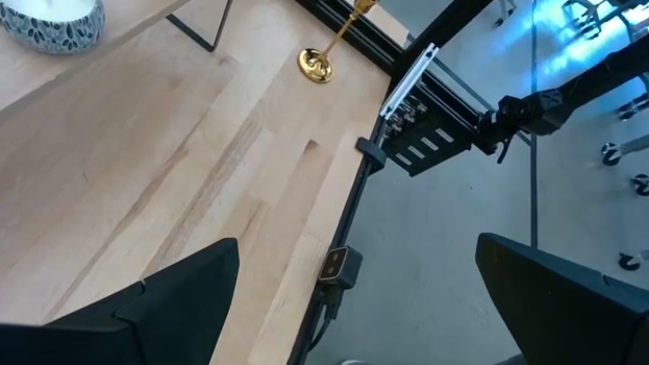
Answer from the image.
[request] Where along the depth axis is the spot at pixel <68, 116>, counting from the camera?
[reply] 36.0 cm
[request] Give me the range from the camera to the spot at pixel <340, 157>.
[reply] 53.1 cm
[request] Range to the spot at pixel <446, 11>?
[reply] 55.6 cm
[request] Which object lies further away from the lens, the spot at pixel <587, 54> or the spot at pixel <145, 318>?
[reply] the spot at pixel <587, 54>
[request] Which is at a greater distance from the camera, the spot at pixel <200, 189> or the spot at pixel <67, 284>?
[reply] the spot at pixel <200, 189>
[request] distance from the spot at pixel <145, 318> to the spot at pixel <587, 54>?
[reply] 581.8 cm
